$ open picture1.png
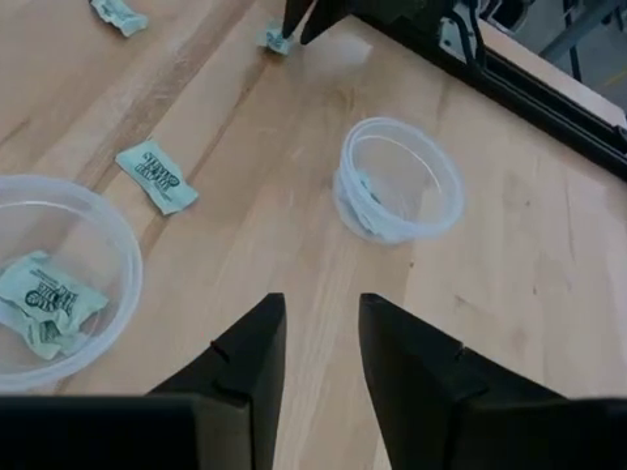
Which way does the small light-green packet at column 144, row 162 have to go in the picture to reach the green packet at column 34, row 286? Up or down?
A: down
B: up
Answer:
A
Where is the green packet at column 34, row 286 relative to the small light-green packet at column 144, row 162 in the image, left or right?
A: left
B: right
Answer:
A
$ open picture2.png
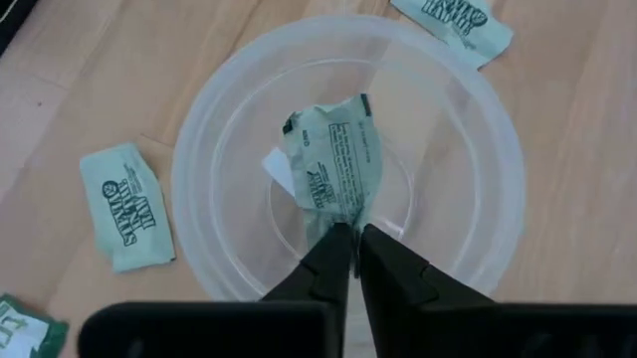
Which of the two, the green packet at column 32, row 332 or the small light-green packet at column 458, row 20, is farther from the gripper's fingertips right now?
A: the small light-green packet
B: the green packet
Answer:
B
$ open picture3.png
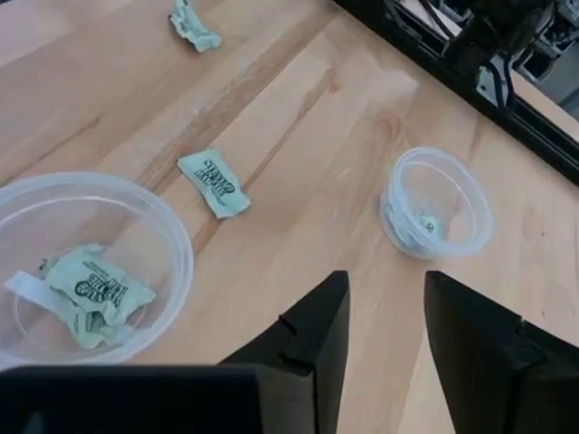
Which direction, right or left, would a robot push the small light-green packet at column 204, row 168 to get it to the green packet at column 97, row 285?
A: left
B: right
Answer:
A
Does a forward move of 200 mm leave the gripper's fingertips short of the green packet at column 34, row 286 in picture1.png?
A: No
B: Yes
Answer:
A
